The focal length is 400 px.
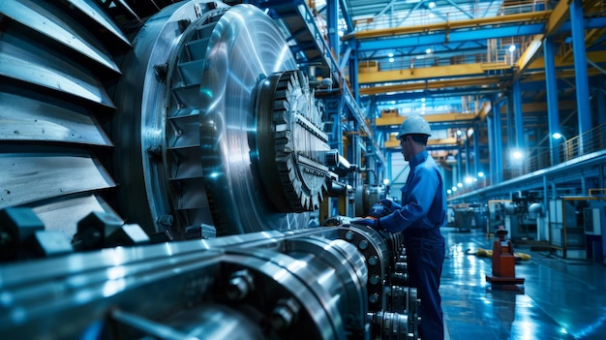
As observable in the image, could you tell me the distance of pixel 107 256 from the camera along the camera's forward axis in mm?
567

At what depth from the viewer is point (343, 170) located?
358 centimetres

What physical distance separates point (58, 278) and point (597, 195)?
10556 mm

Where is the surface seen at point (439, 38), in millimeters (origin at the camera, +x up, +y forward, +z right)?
(3874, 11766, 4003)

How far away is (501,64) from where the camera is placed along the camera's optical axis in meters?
14.2

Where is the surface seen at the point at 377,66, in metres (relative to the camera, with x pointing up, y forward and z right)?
(3.98, 15.37, 2.85)

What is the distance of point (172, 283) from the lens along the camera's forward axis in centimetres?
61

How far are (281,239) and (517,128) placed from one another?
16025 mm

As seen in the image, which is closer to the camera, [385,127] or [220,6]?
[220,6]

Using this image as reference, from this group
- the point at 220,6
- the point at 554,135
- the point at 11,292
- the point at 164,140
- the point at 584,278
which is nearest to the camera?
the point at 11,292

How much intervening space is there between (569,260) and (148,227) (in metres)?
8.81

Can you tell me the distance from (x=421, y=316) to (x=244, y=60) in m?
1.86

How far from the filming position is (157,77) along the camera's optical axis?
171 centimetres

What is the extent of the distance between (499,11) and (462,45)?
1.79 meters

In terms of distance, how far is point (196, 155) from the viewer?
1.66m

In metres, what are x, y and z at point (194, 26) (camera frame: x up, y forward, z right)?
(0.67, 1.88, -0.51)

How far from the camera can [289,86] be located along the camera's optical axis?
1.96 m

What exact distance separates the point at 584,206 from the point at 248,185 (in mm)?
8917

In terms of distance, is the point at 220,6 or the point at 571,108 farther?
the point at 571,108

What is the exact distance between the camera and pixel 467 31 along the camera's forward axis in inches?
454

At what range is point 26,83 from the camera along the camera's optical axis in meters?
1.26

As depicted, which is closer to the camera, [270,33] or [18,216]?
[18,216]

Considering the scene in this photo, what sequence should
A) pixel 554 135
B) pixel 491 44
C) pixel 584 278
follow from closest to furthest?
pixel 584 278 < pixel 554 135 < pixel 491 44
